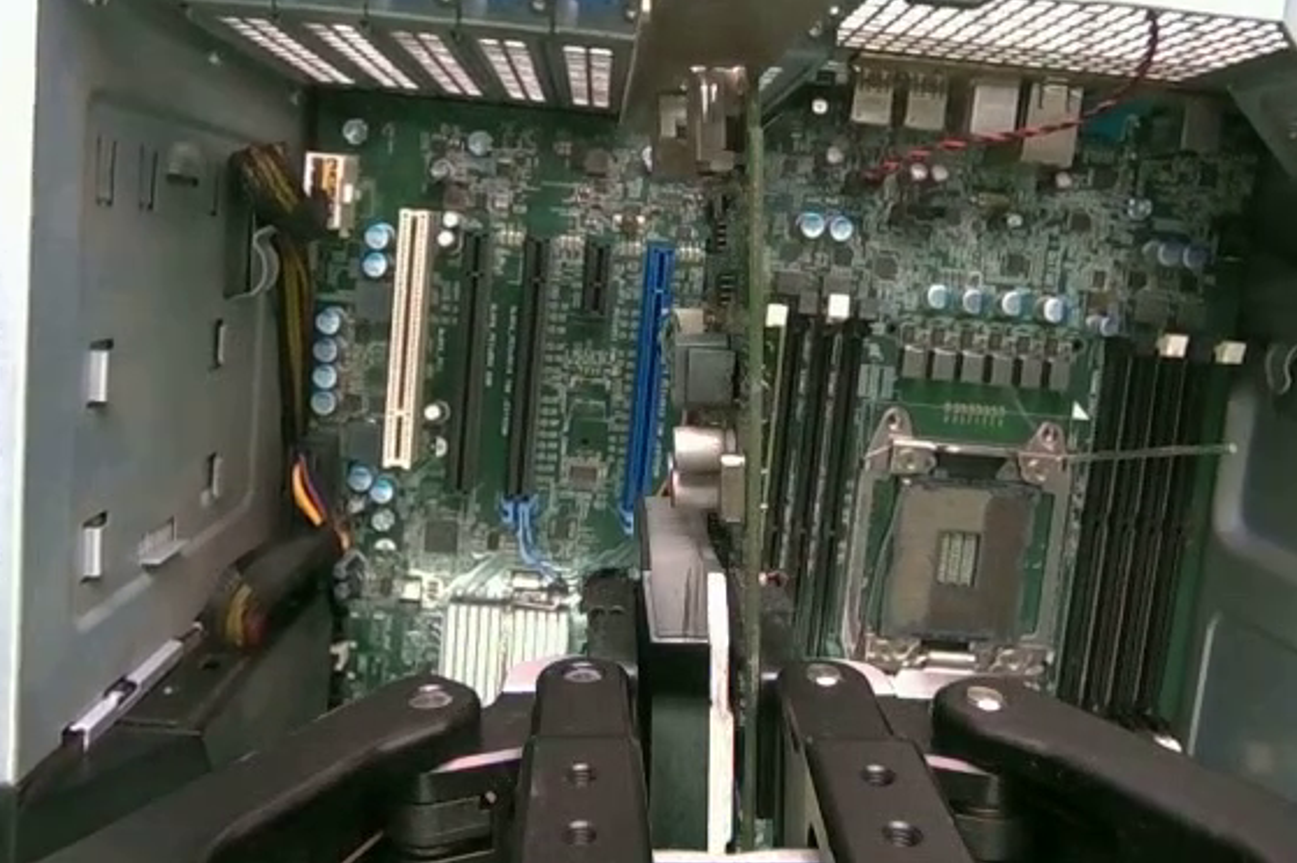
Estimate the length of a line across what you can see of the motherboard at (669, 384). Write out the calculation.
Actual size ≈ 30.5 cm
Opposite edges: (315, 386), (1199, 383)
Apparent size = √((1199 − 315)² + (386 − 383)²) = 884 px
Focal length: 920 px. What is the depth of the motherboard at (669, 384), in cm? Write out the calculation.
Depth = focal length × actual size / apparent size = 920 × 30.5 / 884 = 31.7 cm
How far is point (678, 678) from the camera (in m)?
0.117
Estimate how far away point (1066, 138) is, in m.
0.284
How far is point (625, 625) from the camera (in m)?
0.130
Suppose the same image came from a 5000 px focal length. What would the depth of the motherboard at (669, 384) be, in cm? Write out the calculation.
Depth = focal length × actual size / apparent size = 5000 × 30.5 / 884 = 172.5 cm
